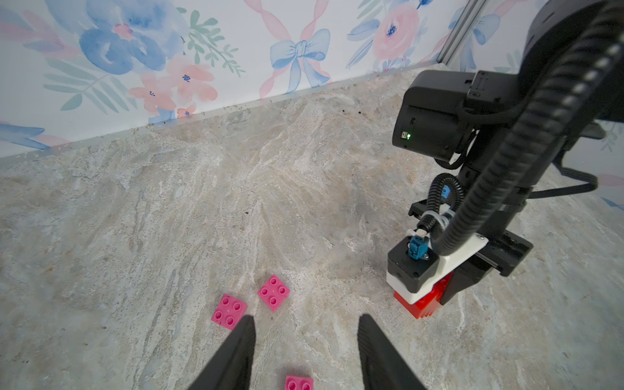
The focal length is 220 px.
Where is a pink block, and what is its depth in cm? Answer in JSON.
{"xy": [230, 309], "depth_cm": 27.2}
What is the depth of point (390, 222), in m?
0.377
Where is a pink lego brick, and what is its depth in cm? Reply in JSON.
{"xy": [274, 291], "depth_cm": 28.7}
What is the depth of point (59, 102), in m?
0.350
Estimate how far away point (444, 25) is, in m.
0.607
